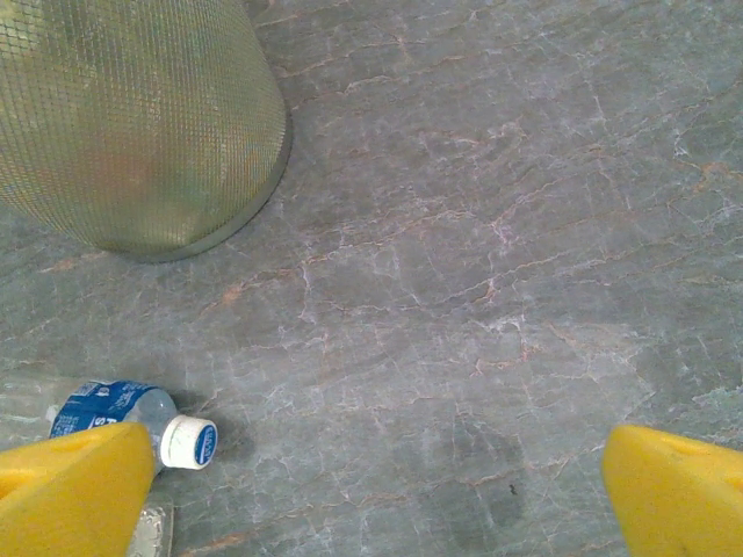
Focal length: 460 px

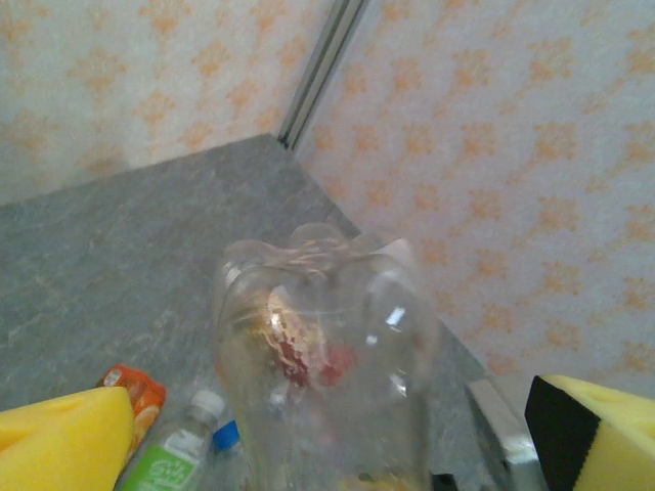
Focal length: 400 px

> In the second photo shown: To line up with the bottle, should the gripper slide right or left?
left
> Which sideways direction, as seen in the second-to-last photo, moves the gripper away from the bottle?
right
